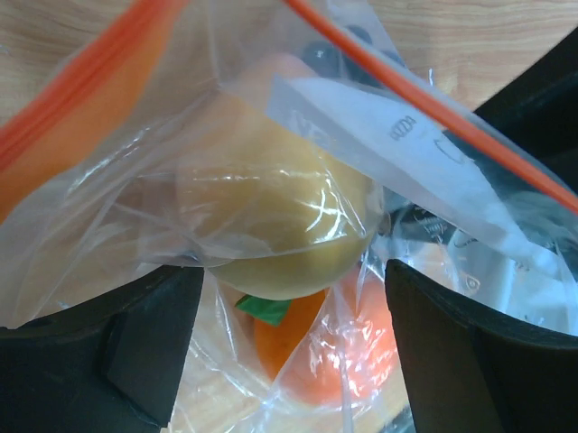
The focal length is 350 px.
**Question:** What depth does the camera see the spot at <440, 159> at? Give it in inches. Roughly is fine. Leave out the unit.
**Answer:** 5

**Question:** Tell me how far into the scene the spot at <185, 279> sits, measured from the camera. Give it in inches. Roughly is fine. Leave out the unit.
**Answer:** 5

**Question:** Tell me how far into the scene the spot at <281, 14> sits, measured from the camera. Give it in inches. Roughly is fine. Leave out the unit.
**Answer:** 7

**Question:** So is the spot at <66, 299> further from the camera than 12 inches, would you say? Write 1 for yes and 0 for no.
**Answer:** 0

